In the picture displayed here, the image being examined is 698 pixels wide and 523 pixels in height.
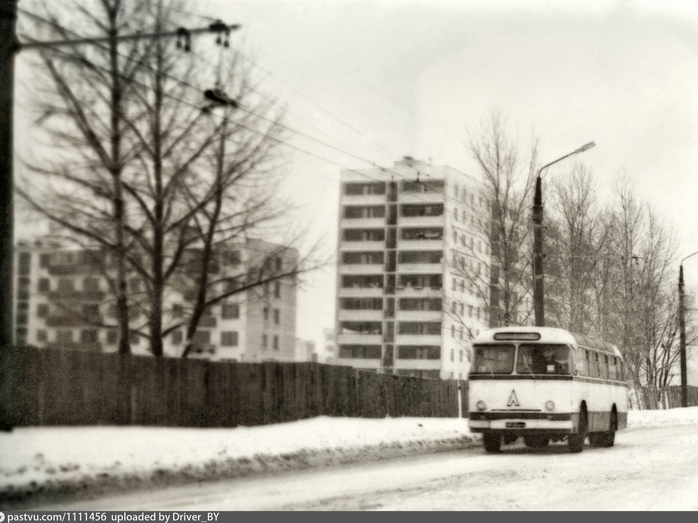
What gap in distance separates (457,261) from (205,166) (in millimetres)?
17799

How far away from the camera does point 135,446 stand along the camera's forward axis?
14.2 meters

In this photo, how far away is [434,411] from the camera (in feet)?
109

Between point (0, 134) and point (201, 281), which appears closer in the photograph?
point (0, 134)

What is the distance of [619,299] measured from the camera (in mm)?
54390

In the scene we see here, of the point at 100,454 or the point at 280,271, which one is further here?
the point at 280,271

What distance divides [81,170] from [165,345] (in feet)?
14.1

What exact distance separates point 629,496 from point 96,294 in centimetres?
1102

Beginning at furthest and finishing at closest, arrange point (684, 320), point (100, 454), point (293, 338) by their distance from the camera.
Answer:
point (684, 320) → point (293, 338) → point (100, 454)

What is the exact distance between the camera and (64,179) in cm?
1793

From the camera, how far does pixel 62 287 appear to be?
17.9m

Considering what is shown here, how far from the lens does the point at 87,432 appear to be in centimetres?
1482

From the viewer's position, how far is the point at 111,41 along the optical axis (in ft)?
59.1

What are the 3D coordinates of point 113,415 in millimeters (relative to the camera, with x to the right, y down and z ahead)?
(-3989, 2613, 16340)

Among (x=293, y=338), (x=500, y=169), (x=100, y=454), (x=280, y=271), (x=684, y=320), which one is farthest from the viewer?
(x=684, y=320)

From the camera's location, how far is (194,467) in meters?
13.9

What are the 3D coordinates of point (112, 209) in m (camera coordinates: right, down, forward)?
(-4.68, -1.03, 19.06)

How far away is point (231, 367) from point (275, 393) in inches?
82.4

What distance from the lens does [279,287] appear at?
2340 cm

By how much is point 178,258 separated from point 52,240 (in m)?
3.23

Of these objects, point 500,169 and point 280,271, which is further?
point 500,169

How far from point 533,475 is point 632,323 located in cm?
4000

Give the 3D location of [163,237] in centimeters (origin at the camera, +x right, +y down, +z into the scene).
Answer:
(-386, -50, 2003)
